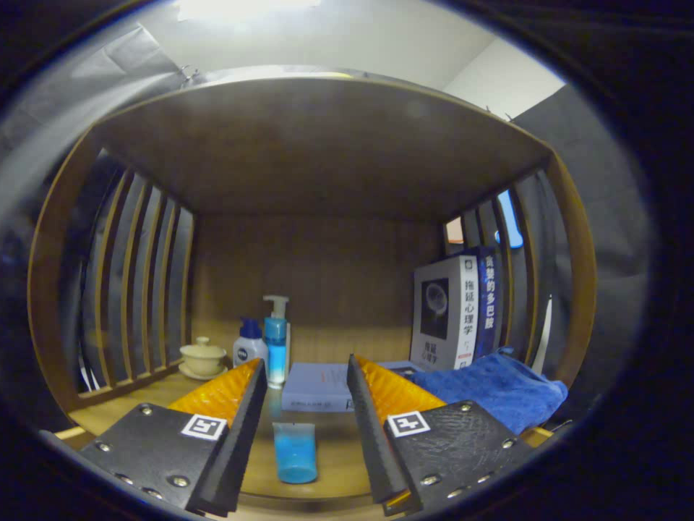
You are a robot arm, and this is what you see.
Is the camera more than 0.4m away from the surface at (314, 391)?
No
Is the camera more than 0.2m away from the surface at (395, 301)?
Yes
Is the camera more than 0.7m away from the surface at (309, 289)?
No
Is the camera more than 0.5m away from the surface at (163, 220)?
No
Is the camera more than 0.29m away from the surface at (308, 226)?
Yes
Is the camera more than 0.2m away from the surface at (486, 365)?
Yes
